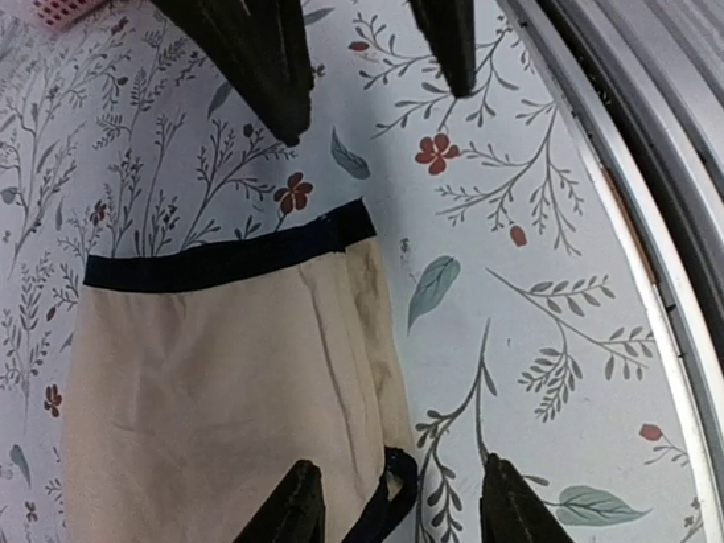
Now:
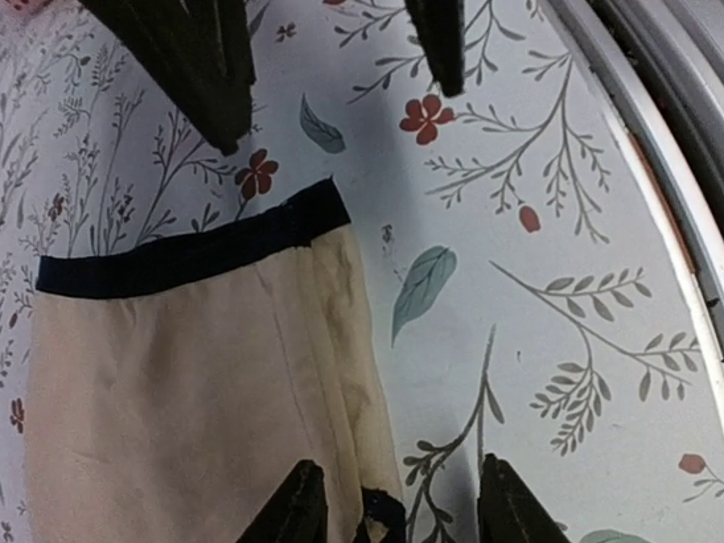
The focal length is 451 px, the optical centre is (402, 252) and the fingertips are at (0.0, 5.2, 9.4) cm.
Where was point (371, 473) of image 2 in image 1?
[392, 433]
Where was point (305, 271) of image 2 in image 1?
[341, 272]
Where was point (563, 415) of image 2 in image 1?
[544, 390]
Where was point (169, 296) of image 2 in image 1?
[218, 291]
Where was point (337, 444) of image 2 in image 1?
[364, 412]
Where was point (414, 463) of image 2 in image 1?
[424, 428]
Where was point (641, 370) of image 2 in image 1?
[606, 355]
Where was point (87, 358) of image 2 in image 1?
[135, 344]
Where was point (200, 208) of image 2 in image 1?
[242, 219]
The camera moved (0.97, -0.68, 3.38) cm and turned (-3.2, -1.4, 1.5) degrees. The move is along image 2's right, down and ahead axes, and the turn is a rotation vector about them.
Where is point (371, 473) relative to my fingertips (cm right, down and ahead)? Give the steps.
Match in image 1: (392, 433)
Lens distortion: too large to triangulate
Estimated depth: about 11.7 cm
Right of the camera: about -0.9 cm
Down from the camera: about 6.2 cm
Offset = (right, down, depth) - fingertips = (-0.9, 6.2, 11.7) - (0.0, 5.2, 9.4) = (-0.9, 1.0, 2.3) cm
Is that point where the fingertips would close? no
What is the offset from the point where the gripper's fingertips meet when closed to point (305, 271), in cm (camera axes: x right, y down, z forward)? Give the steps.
Match in image 1: (341, 272)
Lens distortion: small
Corrected for the turn = (341, 272) rotated by (3.2, 1.4, -1.5) degrees = (352, 248)
Parallax in x = 352 - 305 = 47 px
Pixels from centre = 352 - 402 = -50 px
Depth = (focal length * move right - pixels from centre * move ahead) / parallax = (451 * 0.97 - (-50) * 3.38) / 47 = (437.47 - (-169)) / 47 = 606.47 / 47 = 12.9 cm
Right of the camera = (x - centre x) * depth / focal length = (305 - 402) * 12.9 / 451 = -2.8 cm
Down from the camera = (y - centre y) * depth / focal length = (271 - 252) * 12.9 / 451 = 0.5 cm
Offset = (right, down, depth) - fingertips = (-2.8, 0.5, 12.9) - (0.0, 5.2, 9.4) = (-2.8, -4.7, 3.5) cm
Is that point where the fingertips would close? no
